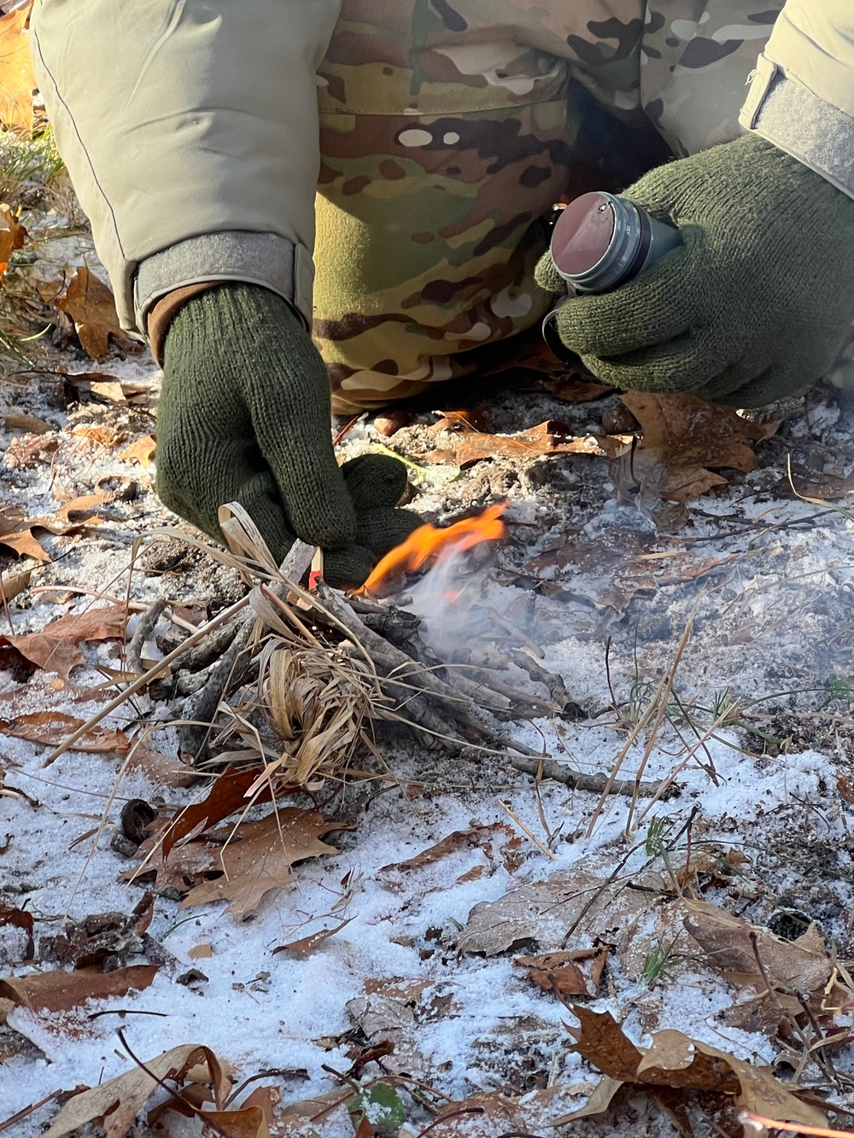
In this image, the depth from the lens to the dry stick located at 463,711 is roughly 76cm.
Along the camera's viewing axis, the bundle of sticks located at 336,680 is 74cm out.
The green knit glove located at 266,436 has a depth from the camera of 84cm.
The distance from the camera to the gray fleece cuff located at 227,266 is 85cm.
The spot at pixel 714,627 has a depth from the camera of 82cm.
